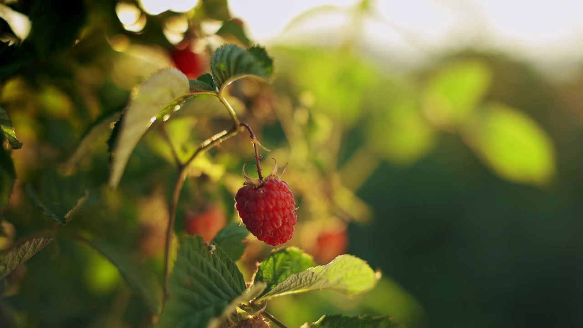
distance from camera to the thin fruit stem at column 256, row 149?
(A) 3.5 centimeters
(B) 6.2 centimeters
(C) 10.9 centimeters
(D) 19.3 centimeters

(D) 19.3 centimeters

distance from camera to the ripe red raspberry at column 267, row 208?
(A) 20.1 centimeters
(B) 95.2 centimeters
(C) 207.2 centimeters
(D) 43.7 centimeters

(A) 20.1 centimeters

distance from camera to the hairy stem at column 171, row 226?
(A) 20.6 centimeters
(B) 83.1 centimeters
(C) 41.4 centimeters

(A) 20.6 centimeters

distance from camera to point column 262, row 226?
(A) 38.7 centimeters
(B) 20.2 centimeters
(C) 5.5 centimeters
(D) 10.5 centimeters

(B) 20.2 centimeters

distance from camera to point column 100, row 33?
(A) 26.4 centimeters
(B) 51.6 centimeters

(A) 26.4 centimeters

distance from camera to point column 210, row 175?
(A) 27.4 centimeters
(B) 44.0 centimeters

(A) 27.4 centimeters

